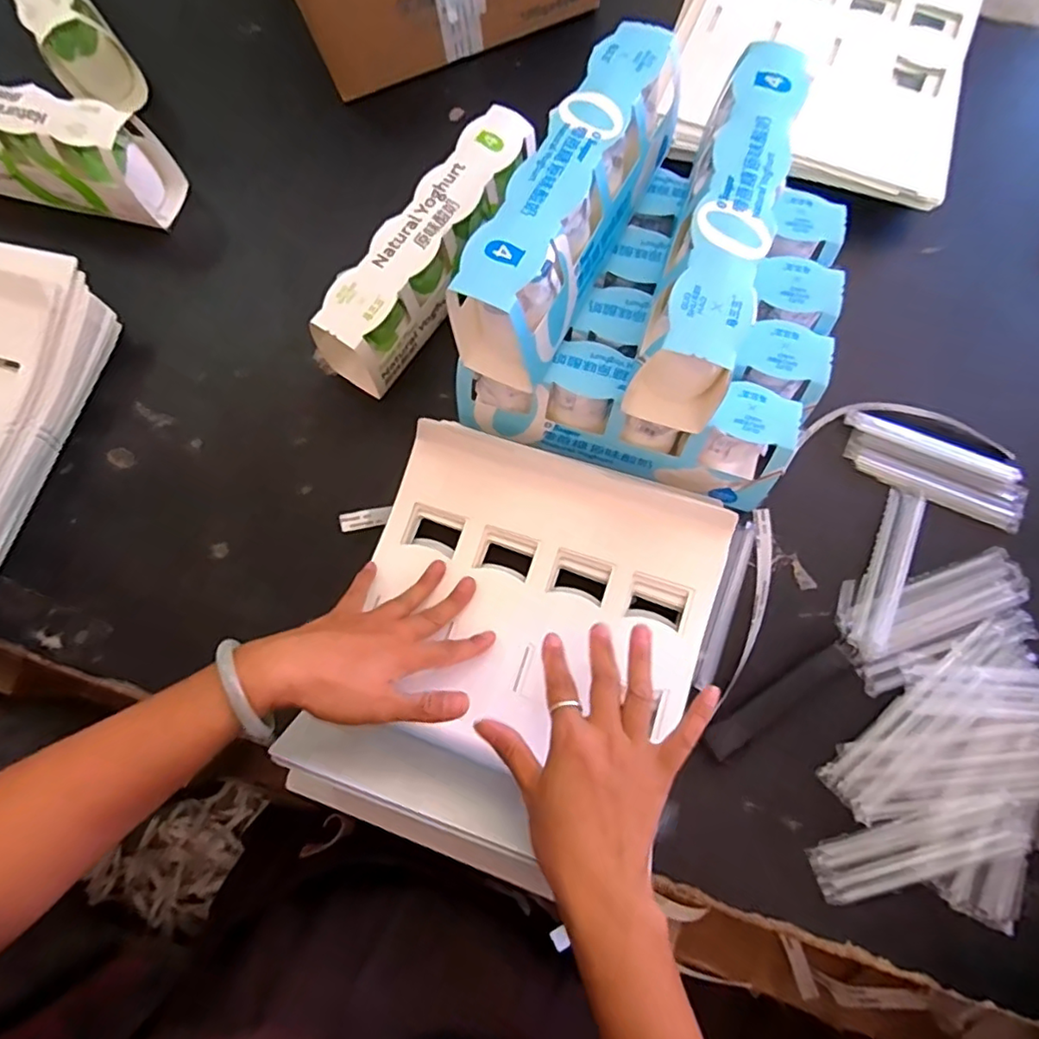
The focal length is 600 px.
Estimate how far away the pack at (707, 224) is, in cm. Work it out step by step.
Edges: (781, 44), (660, 448)
Actual size: about 31.1 cm
Size in the image = sqrt((781 - 660)^2 + (448 - 44)^2) = 422 px
Distance = focal length * actual size / size in the image = 600 * 31.1 / 422 = 44.2 cm
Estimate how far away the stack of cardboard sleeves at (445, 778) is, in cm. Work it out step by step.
Edges: (603, 468), (442, 854)
Actual size: about 33.7 cm
Size in the image = sqrt((603 - 442)^2 + (854 - 468)^2) = 418 px
Distance = focal length * actual size / size in the image = 600 * 33.7 / 418 = 48.4 cm
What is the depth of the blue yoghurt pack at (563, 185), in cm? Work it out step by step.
Edges: (664, 28), (473, 373)
Actual size: about 30.4 cm
Size in the image = sqrt((664 - 473)^2 + (373 - 28)^2) = 394 px
Distance = focal length * actual size / size in the image = 600 * 30.4 / 394 = 46.3 cm
